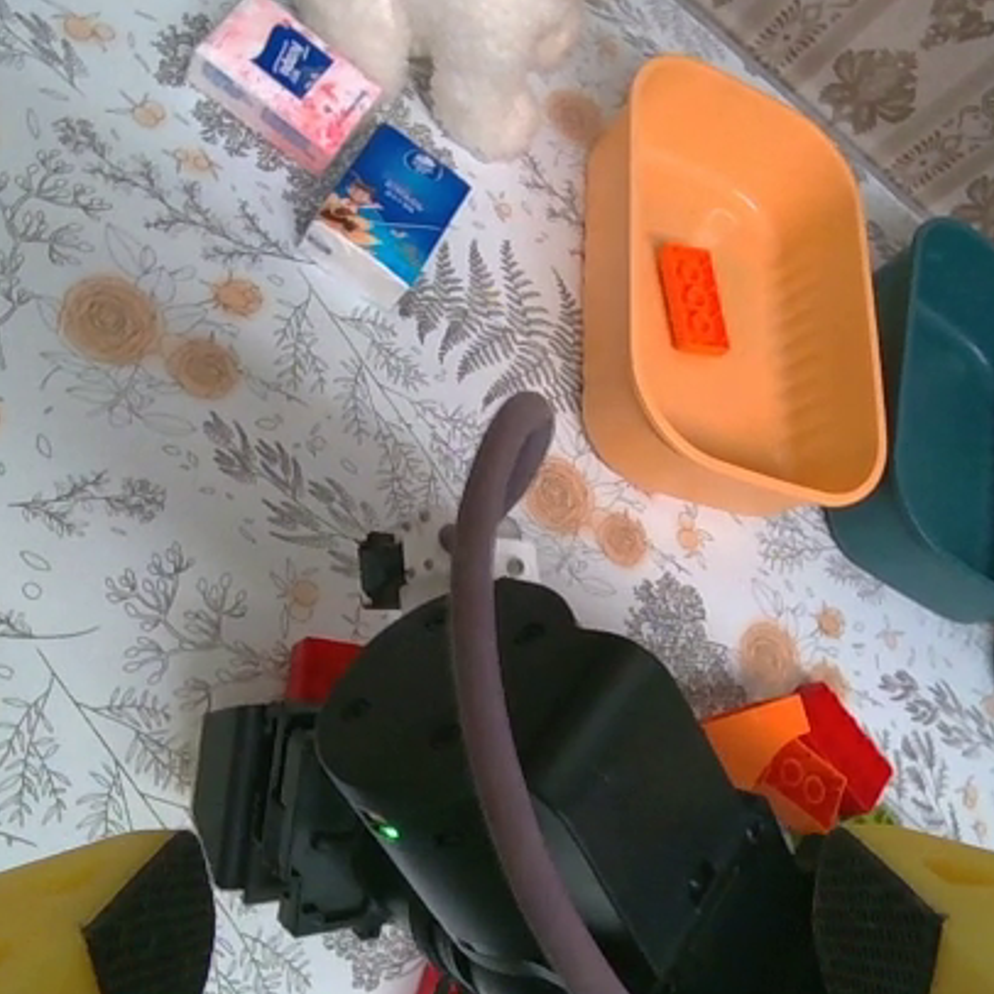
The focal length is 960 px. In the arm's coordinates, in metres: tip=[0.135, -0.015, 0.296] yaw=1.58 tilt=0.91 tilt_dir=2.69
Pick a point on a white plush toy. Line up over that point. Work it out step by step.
White plush toy: pixel (490, 6)
Spot straight below the gripper: (105, 863)
Offset right in the image ≈ 0.108 m
Offset up in the image ≈ 0.359 m
Image right, in the arm's axes = (cos(yaw), sin(yaw)) = (cos(1.58), sin(1.58)) = (-0.009, 1.000)
Image up, in the arm's axes = (-sin(yaw), cos(yaw)) = (-1.000, -0.009)
Move = offset right * image right + offset up * image up = 0.108 * (-0.009, 1.000) + 0.359 * (-1.000, -0.009) = (-0.360, 0.105) m
Goal = tip + move = (0.135, -0.015) + (-0.360, 0.105) = (-0.225, 0.090) m
Distance to move = sqrt((-0.360)^2 + 0.105^2) = 0.375 m
Lined up before the move (within 0.02 m)? 0.375 >= 0.02, so no
